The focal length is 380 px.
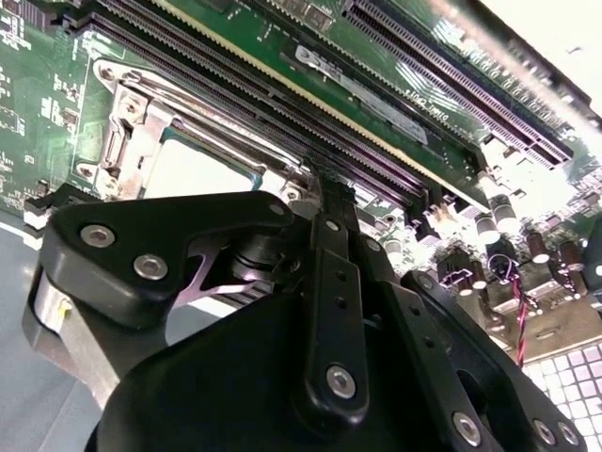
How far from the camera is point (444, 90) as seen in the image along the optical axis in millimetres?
111

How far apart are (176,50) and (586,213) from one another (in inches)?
6.54

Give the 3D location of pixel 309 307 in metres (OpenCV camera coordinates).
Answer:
(0.002, 0.017, 0.077)

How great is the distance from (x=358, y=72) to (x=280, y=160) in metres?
0.047

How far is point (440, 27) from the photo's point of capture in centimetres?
10.8

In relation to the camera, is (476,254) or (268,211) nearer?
(268,211)

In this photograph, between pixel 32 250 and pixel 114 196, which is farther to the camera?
pixel 32 250

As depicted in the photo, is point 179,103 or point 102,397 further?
point 179,103

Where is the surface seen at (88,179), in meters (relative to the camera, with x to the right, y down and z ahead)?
(-0.099, -0.021, 0.174)

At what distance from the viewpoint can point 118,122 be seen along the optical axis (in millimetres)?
142

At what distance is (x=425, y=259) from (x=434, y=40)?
0.104m

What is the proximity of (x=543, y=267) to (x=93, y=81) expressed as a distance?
200 millimetres

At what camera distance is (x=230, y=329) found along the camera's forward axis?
0.071 metres

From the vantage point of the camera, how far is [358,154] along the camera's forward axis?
13.9 centimetres

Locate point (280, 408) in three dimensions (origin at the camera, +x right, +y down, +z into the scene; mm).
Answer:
(-3, 30, 61)

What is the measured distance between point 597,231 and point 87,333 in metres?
0.185

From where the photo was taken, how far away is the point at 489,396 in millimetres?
88

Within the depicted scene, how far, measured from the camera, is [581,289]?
0.526ft

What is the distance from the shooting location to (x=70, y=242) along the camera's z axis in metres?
0.069

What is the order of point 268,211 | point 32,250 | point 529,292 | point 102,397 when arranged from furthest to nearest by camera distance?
point 32,250
point 529,292
point 268,211
point 102,397

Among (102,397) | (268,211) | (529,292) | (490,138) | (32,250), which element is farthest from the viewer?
(32,250)

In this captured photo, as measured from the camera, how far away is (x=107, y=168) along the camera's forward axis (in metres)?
0.161
